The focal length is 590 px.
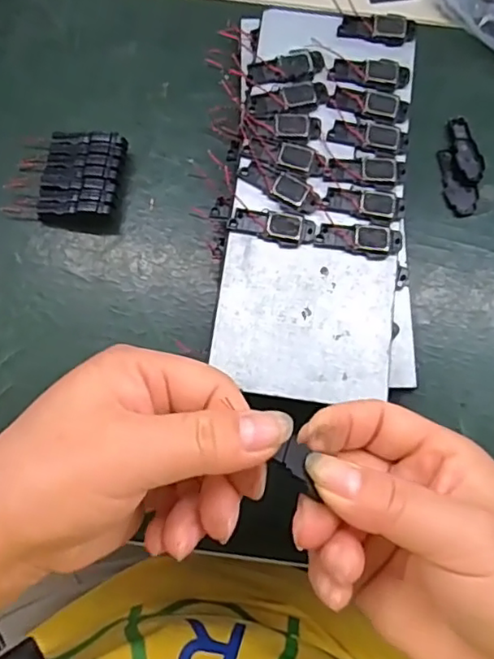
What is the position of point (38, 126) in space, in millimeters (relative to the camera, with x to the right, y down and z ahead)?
(-111, -108, 311)

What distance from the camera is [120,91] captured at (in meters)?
0.318

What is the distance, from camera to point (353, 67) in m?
0.292

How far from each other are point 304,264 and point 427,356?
7.8 centimetres

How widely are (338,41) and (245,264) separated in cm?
12.8

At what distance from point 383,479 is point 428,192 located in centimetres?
16.7

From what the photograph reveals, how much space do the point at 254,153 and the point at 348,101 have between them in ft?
0.178

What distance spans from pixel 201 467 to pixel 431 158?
21.3 cm

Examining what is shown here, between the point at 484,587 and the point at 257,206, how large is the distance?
178 mm

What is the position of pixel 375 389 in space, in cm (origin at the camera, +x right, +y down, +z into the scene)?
(5.6, 2.6, 25.9)

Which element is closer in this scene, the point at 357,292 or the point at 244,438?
the point at 244,438

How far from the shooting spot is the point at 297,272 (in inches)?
10.67

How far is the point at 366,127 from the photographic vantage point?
0.285 m

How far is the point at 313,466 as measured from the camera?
0.690 ft

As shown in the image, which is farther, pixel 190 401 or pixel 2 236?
pixel 2 236

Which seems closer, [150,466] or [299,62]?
[150,466]

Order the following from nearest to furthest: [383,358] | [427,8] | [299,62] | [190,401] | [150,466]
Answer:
1. [150,466]
2. [190,401]
3. [383,358]
4. [299,62]
5. [427,8]

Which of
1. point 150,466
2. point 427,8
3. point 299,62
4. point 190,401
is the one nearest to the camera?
point 150,466

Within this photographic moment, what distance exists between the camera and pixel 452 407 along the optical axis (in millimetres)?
286

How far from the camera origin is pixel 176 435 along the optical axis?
0.626 feet

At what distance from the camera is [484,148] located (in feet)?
1.038

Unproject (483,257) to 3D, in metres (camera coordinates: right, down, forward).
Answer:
(0.122, -0.037, 0.304)

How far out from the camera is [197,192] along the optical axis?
310 mm
